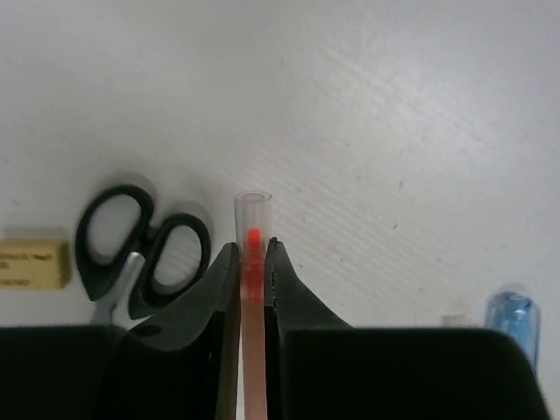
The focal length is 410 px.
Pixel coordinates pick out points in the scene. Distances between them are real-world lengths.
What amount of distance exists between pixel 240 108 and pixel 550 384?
228 millimetres

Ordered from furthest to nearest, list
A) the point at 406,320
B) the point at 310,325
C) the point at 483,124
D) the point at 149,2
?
the point at 406,320
the point at 483,124
the point at 149,2
the point at 310,325

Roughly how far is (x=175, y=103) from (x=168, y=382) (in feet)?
0.529

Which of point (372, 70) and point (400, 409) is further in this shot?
point (372, 70)

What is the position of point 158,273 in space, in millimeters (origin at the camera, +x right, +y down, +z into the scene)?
(-60, 32, 203)

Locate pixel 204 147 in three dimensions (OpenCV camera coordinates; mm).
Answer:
(-36, -29, 191)

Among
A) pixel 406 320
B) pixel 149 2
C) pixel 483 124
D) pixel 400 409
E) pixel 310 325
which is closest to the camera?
pixel 400 409

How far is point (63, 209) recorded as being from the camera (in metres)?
0.194

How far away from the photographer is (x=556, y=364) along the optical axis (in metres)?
0.231

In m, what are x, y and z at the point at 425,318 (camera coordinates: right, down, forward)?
(0.077, 0.057, 0.219)

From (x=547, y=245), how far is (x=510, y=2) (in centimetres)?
12.1

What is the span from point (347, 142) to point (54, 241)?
0.149m

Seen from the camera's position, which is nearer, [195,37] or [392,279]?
[195,37]

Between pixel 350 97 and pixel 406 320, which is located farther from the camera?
pixel 406 320

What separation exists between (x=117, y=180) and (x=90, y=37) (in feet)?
0.213

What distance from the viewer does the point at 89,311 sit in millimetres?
208

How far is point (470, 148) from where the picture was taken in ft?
0.652

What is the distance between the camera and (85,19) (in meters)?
0.174

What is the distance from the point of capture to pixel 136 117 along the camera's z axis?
0.186m

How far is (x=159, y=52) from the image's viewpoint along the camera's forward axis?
0.179 m

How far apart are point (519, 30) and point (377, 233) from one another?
0.114 metres

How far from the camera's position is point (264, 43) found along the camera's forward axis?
0.595 feet

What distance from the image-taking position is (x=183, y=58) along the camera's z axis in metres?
0.181
